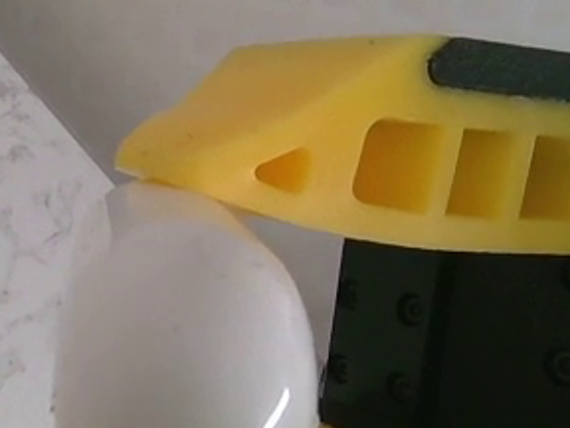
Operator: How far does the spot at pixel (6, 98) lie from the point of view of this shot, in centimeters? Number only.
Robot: 58.5
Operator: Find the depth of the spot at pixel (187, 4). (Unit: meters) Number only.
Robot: 0.632
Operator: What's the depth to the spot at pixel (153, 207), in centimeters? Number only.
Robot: 7.6
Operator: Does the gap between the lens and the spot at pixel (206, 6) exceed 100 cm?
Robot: no
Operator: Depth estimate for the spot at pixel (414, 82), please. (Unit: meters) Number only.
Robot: 0.094
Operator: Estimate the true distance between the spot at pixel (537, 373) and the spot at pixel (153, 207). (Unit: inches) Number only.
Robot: 3.6
